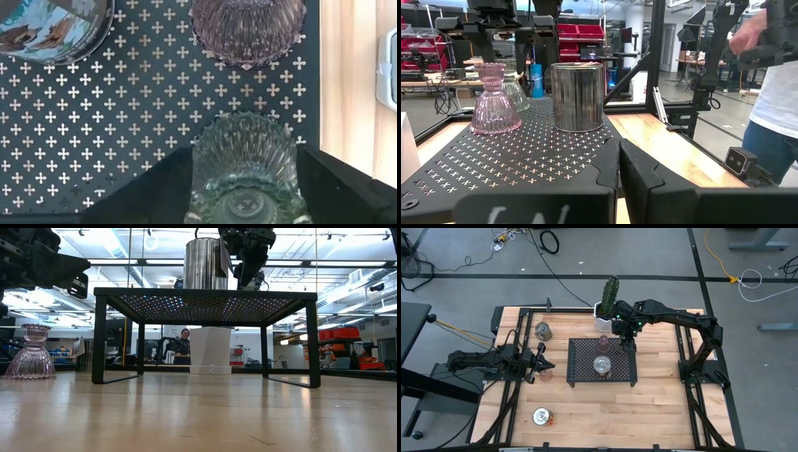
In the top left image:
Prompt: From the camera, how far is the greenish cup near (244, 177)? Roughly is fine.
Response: 0.09 m.

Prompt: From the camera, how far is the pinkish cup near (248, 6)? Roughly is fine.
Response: 0.12 m.

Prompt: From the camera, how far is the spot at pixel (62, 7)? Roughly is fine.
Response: 0.13 m.

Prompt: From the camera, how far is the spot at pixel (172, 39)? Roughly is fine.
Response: 0.18 m.

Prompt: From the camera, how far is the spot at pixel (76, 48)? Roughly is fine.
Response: 0.17 m.

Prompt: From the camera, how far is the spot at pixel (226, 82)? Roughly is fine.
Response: 0.17 m.

